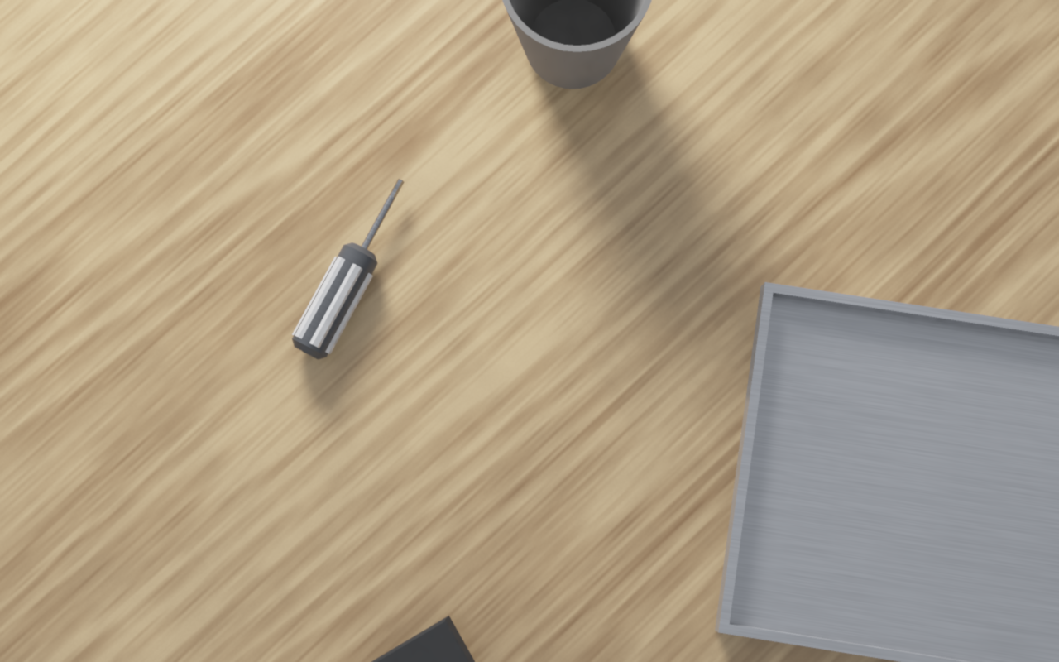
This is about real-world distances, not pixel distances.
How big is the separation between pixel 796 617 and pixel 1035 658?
11.8 cm

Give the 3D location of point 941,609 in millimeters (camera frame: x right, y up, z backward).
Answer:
(203, -138, -640)

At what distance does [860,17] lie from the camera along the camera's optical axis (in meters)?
0.686

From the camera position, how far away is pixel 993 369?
656 mm

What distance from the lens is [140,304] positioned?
66.8 centimetres

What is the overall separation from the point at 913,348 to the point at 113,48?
44.7 cm

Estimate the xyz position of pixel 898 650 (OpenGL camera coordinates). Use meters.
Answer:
(0.179, -0.156, -0.630)

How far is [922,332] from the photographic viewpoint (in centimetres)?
65.9

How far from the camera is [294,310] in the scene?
2.188 ft

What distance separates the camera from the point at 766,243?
0.670m

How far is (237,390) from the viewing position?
0.661 metres

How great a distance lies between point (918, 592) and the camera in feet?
2.102

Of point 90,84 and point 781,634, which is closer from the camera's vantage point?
point 781,634

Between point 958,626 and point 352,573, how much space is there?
0.988ft

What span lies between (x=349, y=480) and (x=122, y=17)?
27.6cm

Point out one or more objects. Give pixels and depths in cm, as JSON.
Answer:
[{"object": "screwdriver", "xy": [339, 292], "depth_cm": 64.7}]

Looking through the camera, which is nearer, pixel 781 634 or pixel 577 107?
pixel 781 634
